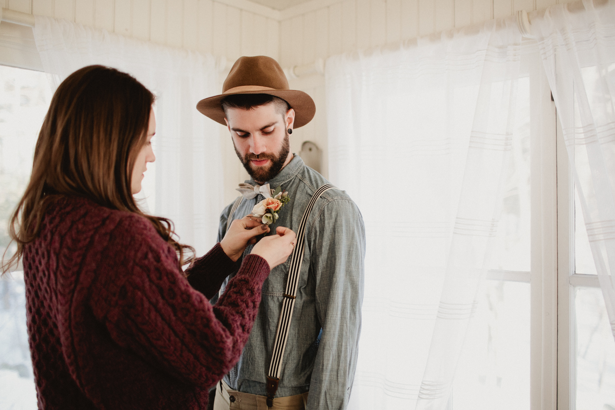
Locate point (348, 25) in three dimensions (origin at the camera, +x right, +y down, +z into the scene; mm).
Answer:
(238, -1040, 2513)

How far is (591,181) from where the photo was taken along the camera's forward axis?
5.51 ft

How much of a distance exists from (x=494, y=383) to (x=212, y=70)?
2192 millimetres

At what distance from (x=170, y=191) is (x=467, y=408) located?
1859 mm

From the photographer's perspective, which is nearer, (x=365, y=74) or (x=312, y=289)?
(x=312, y=289)

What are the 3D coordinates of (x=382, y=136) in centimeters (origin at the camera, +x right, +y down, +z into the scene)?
(39, -36, 226)

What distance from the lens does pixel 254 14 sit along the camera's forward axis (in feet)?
9.17

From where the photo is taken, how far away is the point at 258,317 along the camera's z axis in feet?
4.54

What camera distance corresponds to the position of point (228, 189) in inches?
109

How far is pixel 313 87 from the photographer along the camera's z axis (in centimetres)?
270

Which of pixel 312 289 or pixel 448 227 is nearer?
pixel 312 289

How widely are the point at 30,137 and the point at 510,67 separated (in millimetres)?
2192

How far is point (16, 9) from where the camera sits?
190cm

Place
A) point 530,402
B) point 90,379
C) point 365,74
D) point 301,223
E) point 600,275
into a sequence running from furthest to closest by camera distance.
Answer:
point 365,74 > point 530,402 > point 600,275 > point 301,223 > point 90,379

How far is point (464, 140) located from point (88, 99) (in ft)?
5.33

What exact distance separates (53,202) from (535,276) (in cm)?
188

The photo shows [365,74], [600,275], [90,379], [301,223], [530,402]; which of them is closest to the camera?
[90,379]

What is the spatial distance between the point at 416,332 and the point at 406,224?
0.52m

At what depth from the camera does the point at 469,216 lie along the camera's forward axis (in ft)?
6.24

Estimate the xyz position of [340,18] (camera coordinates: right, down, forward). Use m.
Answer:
(0.19, -1.09, 2.55)

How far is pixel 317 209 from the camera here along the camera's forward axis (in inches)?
53.1

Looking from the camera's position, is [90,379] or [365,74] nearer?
[90,379]

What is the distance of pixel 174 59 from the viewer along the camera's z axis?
233 cm
